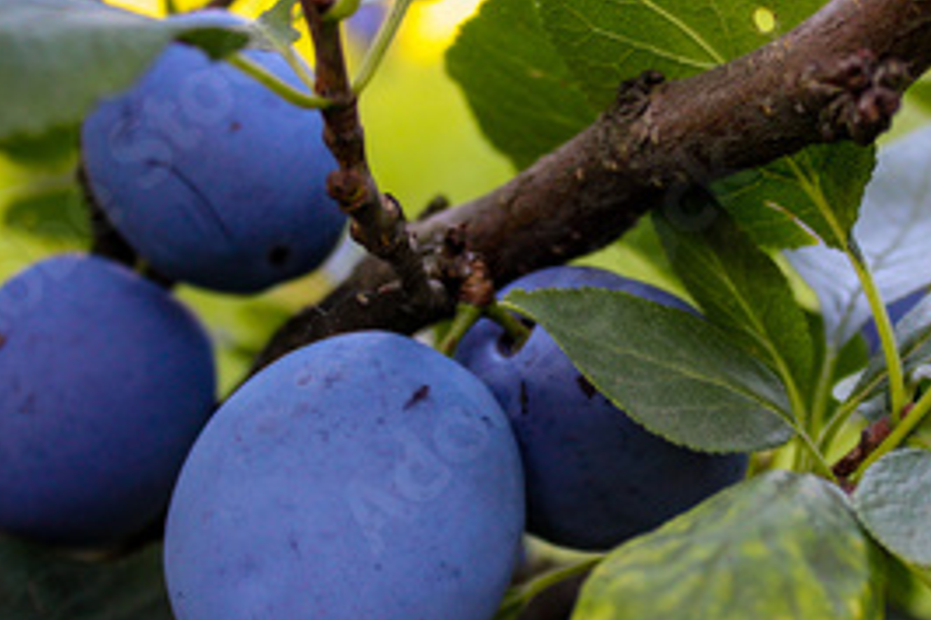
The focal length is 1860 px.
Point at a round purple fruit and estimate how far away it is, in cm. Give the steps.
Pixel: (586, 432)
Edges: (505, 292), (652, 527)
Apparent span = √((652 - 505)² + (527 - 292)²) = 277 px
Real span ≈ 3.2 cm
Distance from the camera = focal length · real span / apparent span = 1860 · 3.2 / 277 = 21.5 cm
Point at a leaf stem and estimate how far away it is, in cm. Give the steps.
Pixel: (883, 331)
Edges: (852, 239), (904, 408)
Apparent span = √((904 - 852)² + (408 - 239)²) = 177 px
Real span ≈ 2.0 cm
Distance from the camera = focal length · real span / apparent span = 1860 · 2.0 / 177 = 21.0 cm
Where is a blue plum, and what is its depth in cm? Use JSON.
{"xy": [344, 527], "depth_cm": 18.8}
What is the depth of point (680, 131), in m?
0.204
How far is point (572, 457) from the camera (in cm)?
21.1
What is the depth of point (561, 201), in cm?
21.7
